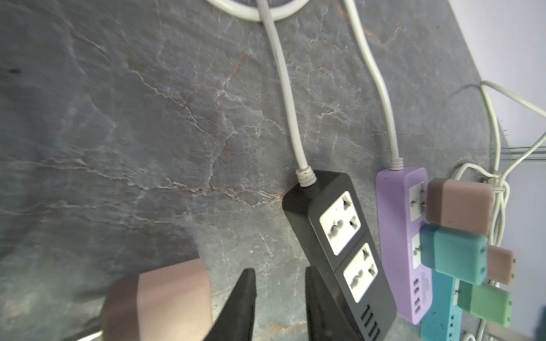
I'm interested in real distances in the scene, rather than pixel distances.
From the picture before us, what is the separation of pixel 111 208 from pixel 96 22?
0.287 ft

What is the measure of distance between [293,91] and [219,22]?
0.068 m

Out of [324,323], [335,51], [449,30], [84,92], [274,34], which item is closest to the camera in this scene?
[324,323]

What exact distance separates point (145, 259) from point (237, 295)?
0.230 ft

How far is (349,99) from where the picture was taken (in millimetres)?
191

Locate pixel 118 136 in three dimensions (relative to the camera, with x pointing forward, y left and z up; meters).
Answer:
(0.104, 0.081, 0.017)

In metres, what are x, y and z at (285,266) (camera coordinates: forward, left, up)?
(0.160, -0.011, -0.074)

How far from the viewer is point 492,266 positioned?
25.1 centimetres

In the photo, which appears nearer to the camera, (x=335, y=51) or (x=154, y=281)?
(x=154, y=281)

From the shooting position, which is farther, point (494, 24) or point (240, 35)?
point (494, 24)

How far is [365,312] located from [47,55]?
0.840ft

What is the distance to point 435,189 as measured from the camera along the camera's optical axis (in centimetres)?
18.9

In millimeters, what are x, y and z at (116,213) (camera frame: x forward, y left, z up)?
(105, 83, -21)

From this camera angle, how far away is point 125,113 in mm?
105

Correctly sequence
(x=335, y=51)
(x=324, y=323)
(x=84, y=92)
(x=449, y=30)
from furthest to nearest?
(x=449, y=30)
(x=335, y=51)
(x=84, y=92)
(x=324, y=323)

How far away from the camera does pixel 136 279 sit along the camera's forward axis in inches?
4.11

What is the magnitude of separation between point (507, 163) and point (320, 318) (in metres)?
0.805

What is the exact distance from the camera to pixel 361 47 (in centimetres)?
18.2

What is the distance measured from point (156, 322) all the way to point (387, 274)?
23.3 cm

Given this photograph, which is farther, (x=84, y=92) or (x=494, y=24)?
(x=494, y=24)

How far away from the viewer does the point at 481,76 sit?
0.389 meters

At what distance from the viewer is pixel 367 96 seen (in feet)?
0.670

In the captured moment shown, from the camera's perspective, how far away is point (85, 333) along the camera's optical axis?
101 millimetres
